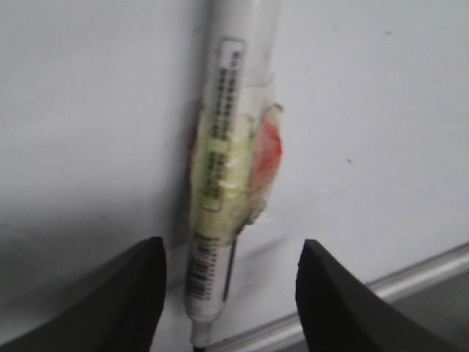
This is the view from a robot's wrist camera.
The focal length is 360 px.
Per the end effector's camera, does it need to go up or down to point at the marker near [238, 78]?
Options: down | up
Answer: up
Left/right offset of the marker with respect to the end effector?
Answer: Right by 0.1 centimeters
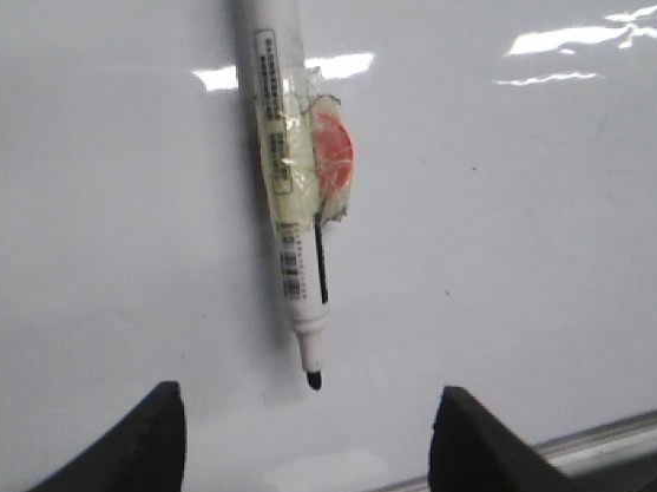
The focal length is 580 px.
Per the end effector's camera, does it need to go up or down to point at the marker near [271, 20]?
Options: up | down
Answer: up
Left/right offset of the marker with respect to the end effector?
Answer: Left by 1.0 centimeters
